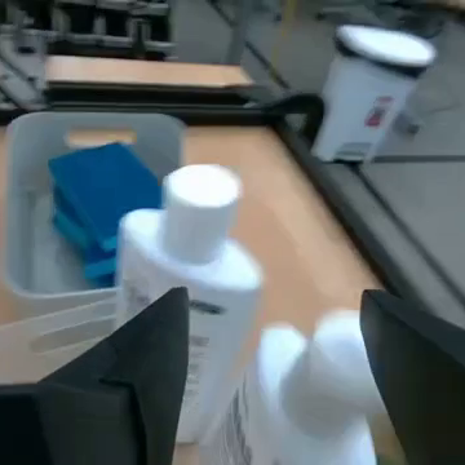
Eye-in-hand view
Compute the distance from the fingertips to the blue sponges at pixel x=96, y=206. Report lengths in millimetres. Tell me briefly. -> Estimated at 227 mm.
